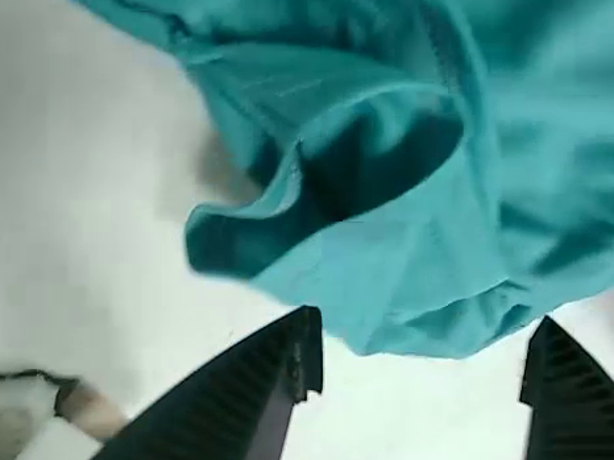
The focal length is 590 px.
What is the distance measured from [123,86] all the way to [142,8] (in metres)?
0.030

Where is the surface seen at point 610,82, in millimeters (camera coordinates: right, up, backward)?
(80, 39, -151)

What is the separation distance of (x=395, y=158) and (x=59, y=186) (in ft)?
0.387

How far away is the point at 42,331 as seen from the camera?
23.5cm

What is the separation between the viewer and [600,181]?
0.167 metres

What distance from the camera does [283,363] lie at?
0.111 meters

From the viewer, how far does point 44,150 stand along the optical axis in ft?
0.667

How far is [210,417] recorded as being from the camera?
0.095 metres

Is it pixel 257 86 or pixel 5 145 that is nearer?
pixel 257 86

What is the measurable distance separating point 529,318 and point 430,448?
0.258ft

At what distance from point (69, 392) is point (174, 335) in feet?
0.181

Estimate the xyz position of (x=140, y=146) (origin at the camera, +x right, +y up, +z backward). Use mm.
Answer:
(-53, 27, -198)

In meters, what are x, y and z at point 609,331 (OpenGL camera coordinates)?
(0.107, -0.036, -0.202)

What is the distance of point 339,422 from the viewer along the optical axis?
23.8cm

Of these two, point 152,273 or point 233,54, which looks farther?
point 152,273

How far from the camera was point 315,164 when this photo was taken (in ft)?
0.565

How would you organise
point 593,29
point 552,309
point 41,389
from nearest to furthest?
point 593,29 < point 552,309 < point 41,389

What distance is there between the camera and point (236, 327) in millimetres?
224

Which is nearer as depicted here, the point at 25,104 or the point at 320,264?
the point at 320,264

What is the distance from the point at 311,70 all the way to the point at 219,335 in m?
0.114

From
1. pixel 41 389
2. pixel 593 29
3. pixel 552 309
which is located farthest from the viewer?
pixel 41 389

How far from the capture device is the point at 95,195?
0.681 ft
